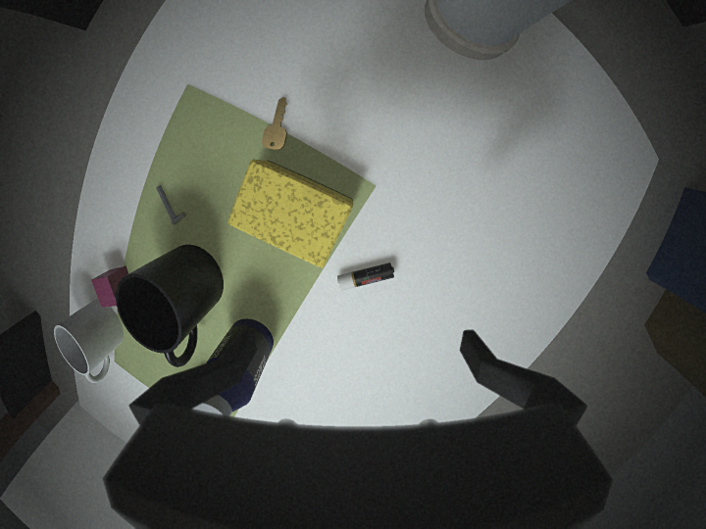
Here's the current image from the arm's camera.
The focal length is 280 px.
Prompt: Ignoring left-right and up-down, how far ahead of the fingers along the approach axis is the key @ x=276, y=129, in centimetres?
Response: Looks like 12.5 cm.

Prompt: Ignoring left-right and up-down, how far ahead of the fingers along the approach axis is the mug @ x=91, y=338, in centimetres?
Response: Looks like 7.7 cm.

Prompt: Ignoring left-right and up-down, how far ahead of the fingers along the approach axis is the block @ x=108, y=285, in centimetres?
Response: Looks like 9.7 cm.

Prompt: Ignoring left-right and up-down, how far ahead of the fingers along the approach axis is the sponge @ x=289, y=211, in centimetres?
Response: Looks like 9.1 cm.

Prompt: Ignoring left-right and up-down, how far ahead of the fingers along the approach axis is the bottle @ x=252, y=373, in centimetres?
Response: Looks like 6.9 cm.

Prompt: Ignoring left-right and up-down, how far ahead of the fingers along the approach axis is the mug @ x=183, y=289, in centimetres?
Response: Looks like 6.8 cm.

